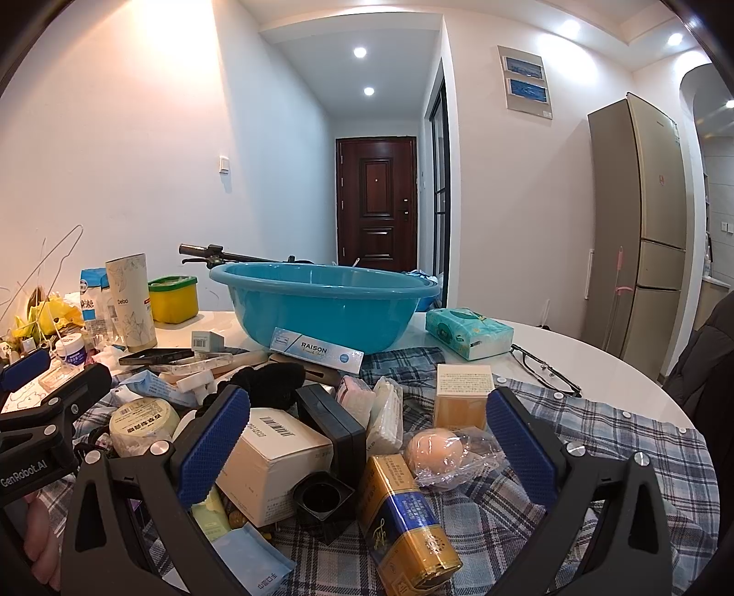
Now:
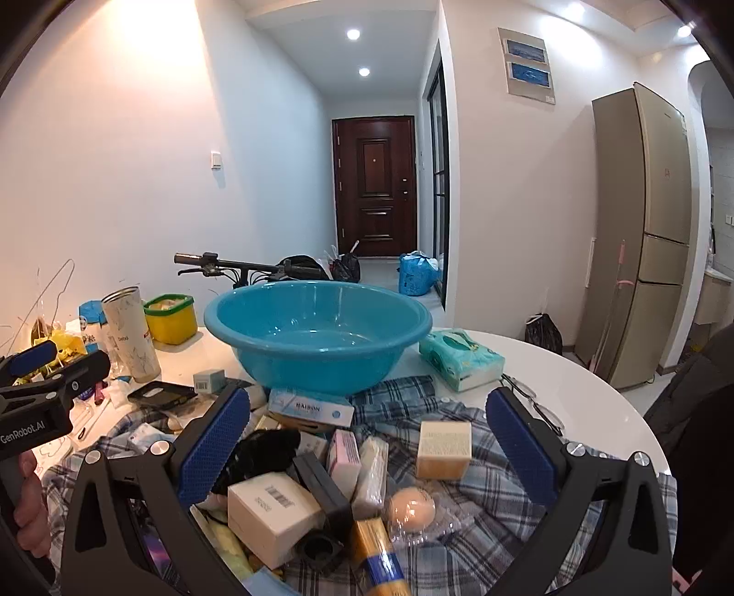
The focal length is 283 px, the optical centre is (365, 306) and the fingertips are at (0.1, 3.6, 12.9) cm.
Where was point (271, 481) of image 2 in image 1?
[268, 413]
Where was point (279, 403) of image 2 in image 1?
[282, 341]
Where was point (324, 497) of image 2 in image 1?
[332, 423]
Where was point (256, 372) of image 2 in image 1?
[259, 326]
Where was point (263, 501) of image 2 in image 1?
[256, 428]
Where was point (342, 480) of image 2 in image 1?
[354, 409]
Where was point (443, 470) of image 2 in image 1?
[465, 414]
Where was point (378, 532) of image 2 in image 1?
[398, 467]
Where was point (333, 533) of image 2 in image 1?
[341, 476]
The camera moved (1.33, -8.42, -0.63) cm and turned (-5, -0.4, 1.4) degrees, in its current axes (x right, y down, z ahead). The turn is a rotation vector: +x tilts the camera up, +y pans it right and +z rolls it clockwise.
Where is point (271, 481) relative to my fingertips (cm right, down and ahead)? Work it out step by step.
In image 1: (268, 413)
Lens distortion: too large to triangulate
Estimated depth: about 19.1 cm
Right of the camera: about -7.8 cm
Down from the camera: about 14.5 cm
From the fingertips = (right, down, depth) - fingertips = (-7.8, 14.5, 19.1) - (0.1, 3.6, 12.9) = (-7.9, 10.9, 6.2) cm
Would closing now pinch that exact spot? no
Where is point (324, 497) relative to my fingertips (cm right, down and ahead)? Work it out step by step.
In image 1: (332, 423)
Lens distortion: too large to triangulate
Estimated depth: about 17.1 cm
Right of the camera: about -3.1 cm
Down from the camera: about 14.1 cm
From the fingertips = (right, down, depth) - fingertips = (-3.1, 14.1, 17.1) - (0.1, 3.6, 12.9) = (-3.2, 10.5, 4.2) cm
Would closing now pinch that exact spot? no
